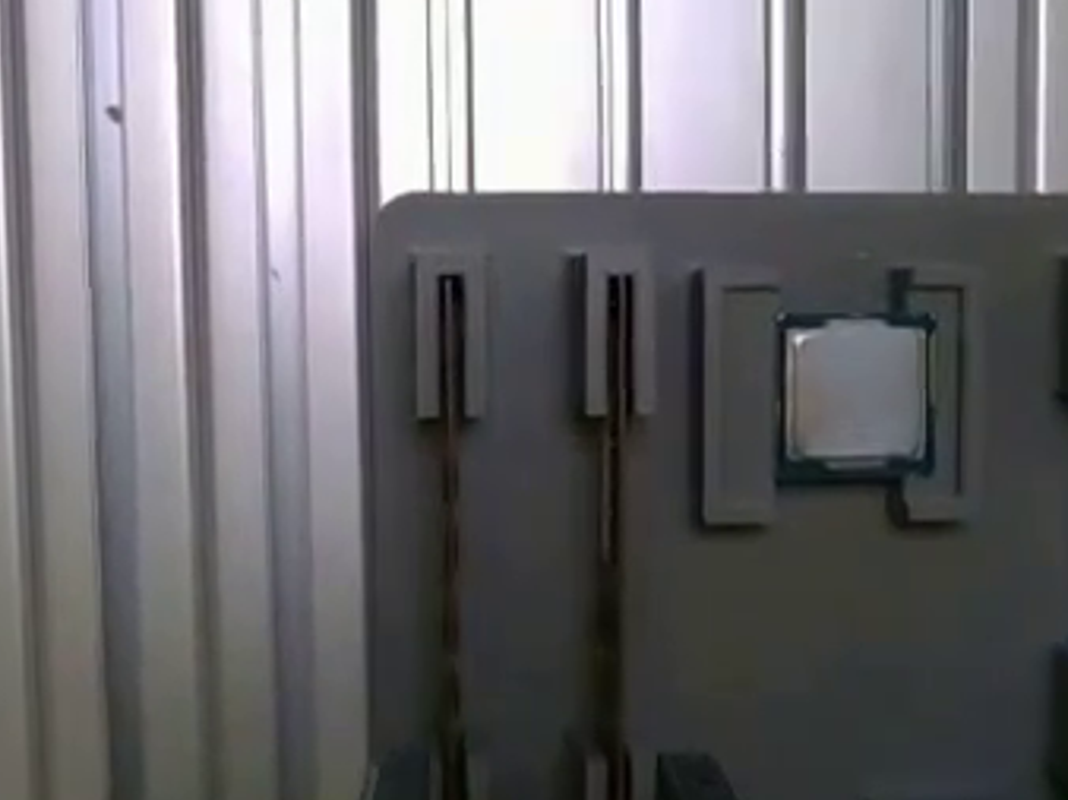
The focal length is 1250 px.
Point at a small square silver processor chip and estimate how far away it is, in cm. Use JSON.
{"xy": [857, 381], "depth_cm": 27.5}
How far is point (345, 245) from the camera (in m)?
0.286
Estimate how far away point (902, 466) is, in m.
0.279
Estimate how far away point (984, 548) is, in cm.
29.1
